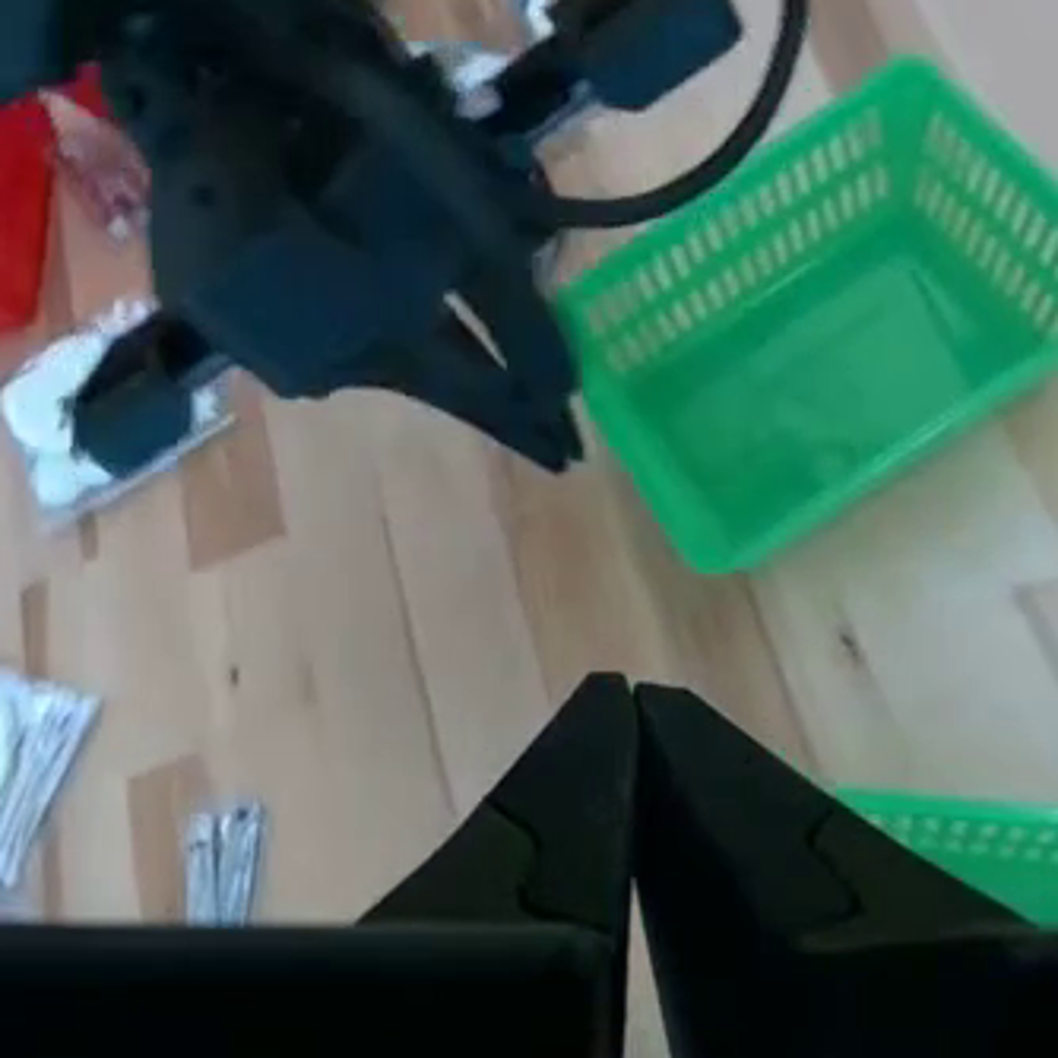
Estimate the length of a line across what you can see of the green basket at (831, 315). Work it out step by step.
True size ≈ 15.1 cm
Opposite edges: (618, 454), (1043, 171)
Apparent size = sqrt((1043 - 618)^2 + (454 - 171)^2) = 511 px
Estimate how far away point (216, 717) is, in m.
0.402
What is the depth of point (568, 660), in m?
0.364
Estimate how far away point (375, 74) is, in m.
0.190
